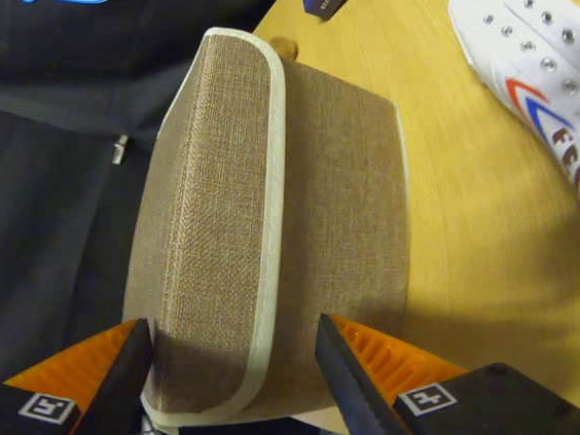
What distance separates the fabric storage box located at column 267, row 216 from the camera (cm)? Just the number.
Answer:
17
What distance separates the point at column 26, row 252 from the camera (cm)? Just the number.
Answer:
76
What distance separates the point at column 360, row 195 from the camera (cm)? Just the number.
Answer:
23
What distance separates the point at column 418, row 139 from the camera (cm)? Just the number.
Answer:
27
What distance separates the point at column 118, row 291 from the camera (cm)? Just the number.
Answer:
89
